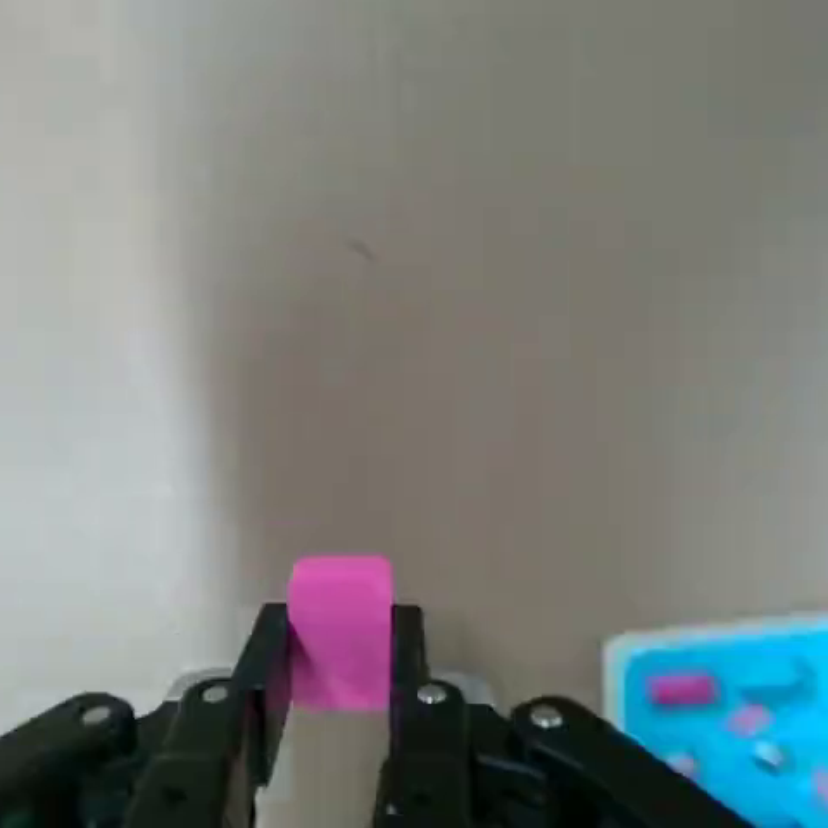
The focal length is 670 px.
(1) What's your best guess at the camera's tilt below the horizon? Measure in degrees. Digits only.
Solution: 79
